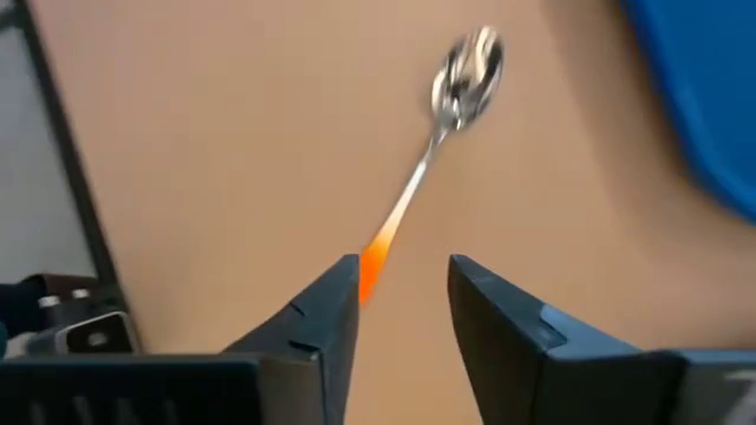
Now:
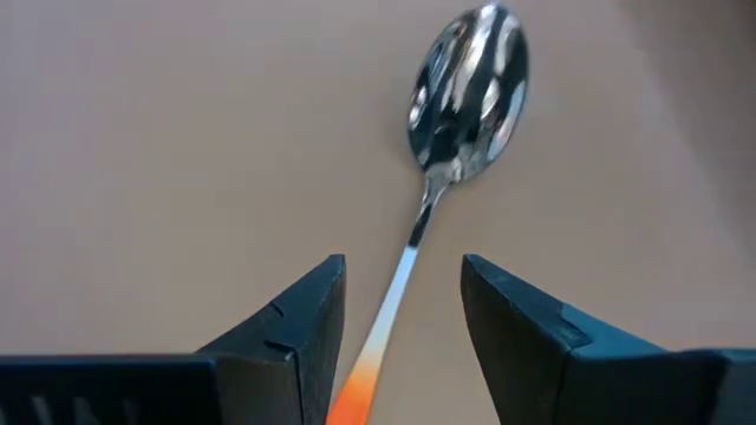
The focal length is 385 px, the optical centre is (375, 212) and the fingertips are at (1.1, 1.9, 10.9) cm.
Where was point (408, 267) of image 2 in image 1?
[418, 176]
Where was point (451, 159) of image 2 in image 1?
[454, 113]
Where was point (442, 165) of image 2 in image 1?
[447, 116]
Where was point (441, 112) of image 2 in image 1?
[452, 82]
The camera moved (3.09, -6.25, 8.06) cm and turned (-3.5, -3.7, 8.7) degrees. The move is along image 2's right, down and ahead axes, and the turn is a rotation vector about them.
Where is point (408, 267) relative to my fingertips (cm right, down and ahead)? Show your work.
Same point in image 1: (418, 176)
Lens distortion: small
Without the rotation = (418, 176) rotated by (3.5, 3.7, -8.7) degrees = (436, 144)
Shift in y = 144 - 267 = -123 px
Pixels from centre = 144 - 212 = -68 px
Depth = (focal length * move down - pixels from centre * move ahead) / shift = (385 * (-6.25) - (-68) * 8.06) / (-123) = (-2406.25 - (-548.08)) / (-123) = -1858.17 / (-123) = 15.1 cm
Right of the camera = (x - centre x) * depth / focal length = (408 - 375) * 15.1 / 385 = 1.3 cm
Down from the camera = (y - centre y) * depth / focal length = (267 - 212) * 15.1 / 385 = 2.2 cm
Offset = (right, down, depth) - fingertips = (1.3, 2.2, 15.1) - (1.1, 1.9, 10.9) = (0.2, 0.3, 4.2) cm
Between the fingers? no
